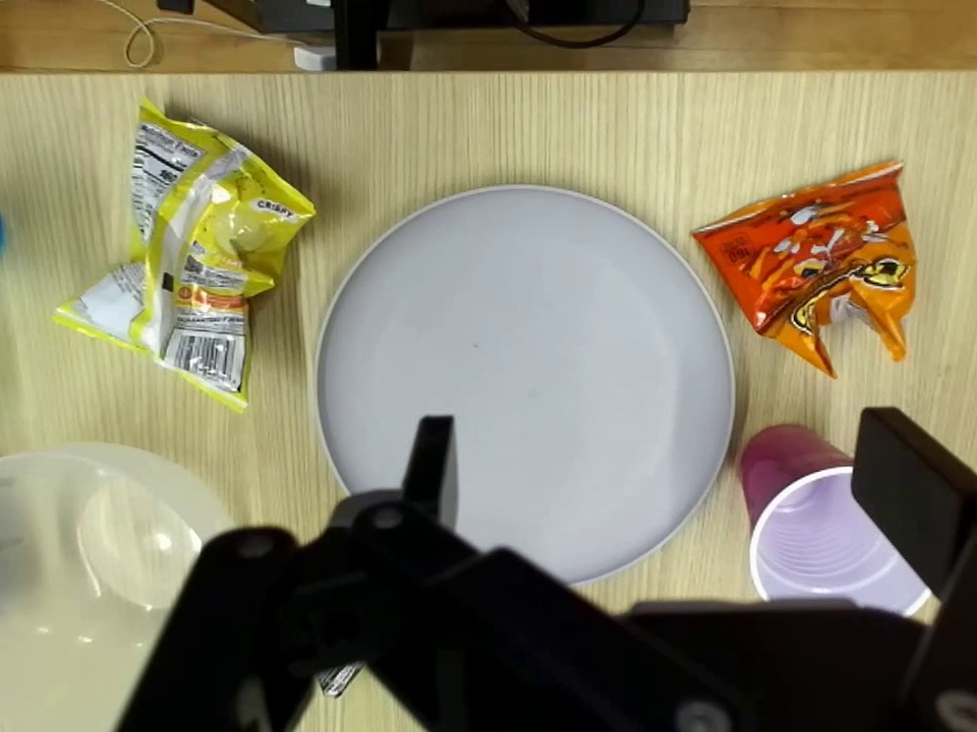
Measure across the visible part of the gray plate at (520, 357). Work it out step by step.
Actual span ≈ 26.3 cm
Edges: (338, 287), (724, 452)
Span in the image = √((724 − 338)² + (452 − 287)²) = 420 px
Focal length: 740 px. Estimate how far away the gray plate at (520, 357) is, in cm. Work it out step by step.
Distance = focal length × actual span / span in the image = 740 × 26.3 / 420 = 46.3 cm
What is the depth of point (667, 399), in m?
0.47
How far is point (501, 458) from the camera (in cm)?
49.1
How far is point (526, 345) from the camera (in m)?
0.47
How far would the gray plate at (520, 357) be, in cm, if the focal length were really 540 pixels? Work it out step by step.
Distance = focal length × actual span / span in the image = 540 × 26.3 / 420 = 33.8 cm
